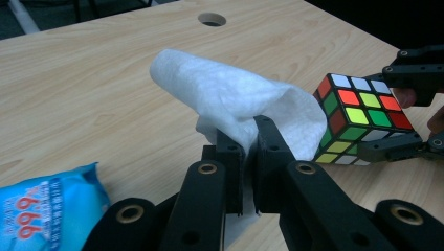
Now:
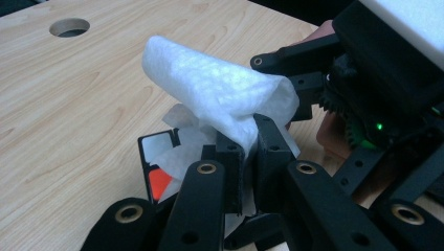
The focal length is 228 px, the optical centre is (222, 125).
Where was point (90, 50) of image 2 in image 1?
[229, 39]
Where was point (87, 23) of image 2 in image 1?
[224, 18]
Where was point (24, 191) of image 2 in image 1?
[197, 124]
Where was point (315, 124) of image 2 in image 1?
hidden
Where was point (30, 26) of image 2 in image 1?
[185, 13]
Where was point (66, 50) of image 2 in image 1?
[211, 35]
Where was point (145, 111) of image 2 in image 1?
hidden
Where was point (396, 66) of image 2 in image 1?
out of view
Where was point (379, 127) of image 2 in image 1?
out of view
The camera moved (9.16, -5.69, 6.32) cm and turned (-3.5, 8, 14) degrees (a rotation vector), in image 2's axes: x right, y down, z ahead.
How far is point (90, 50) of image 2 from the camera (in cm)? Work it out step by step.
Same point in image 1: (229, 39)
Lens distortion: small
Without the rotation = (229, 39) rotated by (3.5, -8, -14) degrees = (174, 27)
Shift in x = 174 − 90 = 84 px
Pixels from centre = 174 − 222 = -48 px
Depth = (focal length × move right − pixels from centre × move ahead) / shift = (228 × 9.16 − (-48) × 6.32) / 84 = (2088.48 − (-303.36)) / 84 = 2391.84 / 84 = 28.5 cm
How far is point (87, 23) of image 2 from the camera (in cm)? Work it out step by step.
Same point in image 1: (224, 18)
Lens distortion: small
Without the rotation = (224, 18) rotated by (3.5, -8, -14) degrees = (163, 5)
Shift in x = 163 − 87 = 76 px
Pixels from centre = 163 − 222 = -59 px
Depth = (focal length × move right − pixels from centre × move ahead) / shift = (228 × 9.16 − (-59) × 6.32) / 76 = (2088.48 − (-372.88)) / 76 = 2461.36 / 76 = 32.4 cm
